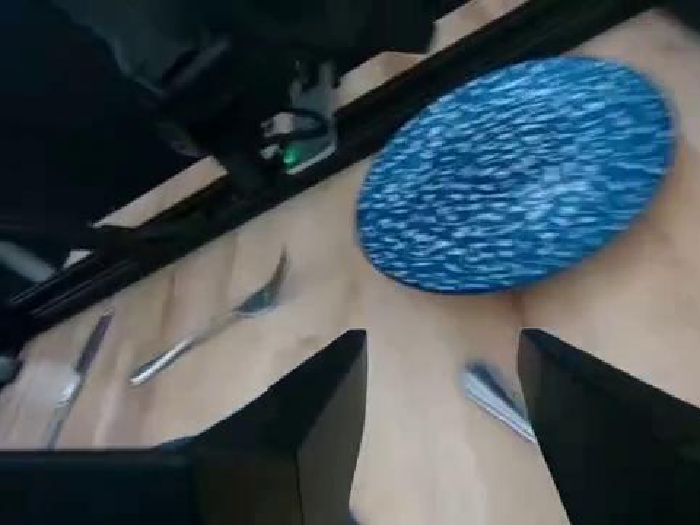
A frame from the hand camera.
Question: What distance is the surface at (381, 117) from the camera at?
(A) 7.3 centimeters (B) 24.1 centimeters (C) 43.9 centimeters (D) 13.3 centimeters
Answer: C

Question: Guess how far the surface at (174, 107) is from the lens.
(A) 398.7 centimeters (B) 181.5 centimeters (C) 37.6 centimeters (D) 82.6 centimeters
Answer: C

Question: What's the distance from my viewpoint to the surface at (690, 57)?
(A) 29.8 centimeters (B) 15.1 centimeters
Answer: A

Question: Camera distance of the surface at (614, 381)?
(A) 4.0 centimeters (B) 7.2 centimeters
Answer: B

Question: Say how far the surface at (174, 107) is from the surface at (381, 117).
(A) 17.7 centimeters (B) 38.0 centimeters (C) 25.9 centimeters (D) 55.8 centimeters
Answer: A

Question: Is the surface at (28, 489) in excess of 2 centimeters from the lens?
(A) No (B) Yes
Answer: B

